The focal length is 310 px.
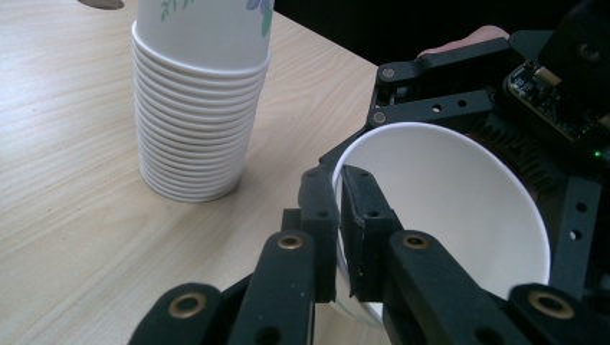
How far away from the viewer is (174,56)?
0.477 ft

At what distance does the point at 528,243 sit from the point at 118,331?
7.02 inches

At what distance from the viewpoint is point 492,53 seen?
13.0 cm

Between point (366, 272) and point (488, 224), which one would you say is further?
point (488, 224)

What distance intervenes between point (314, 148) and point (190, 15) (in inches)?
7.22

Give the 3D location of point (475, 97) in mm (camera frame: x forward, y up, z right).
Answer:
(128, 31, 70)

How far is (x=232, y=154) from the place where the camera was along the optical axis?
0.202m

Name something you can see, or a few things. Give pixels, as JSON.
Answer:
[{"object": "cup", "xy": [446, 216]}]

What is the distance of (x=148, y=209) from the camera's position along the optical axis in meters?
0.202

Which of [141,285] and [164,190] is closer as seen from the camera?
[141,285]

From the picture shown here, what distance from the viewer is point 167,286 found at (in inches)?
6.78

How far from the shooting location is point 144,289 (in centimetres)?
16.8

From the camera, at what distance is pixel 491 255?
10.1 cm

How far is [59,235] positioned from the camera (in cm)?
17.3

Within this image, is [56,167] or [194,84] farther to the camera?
[56,167]

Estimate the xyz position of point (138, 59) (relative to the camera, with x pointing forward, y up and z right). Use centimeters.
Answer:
(15.4, 5.6, -8.3)

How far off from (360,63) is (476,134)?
39.8 centimetres

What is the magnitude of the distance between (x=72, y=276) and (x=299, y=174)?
168mm
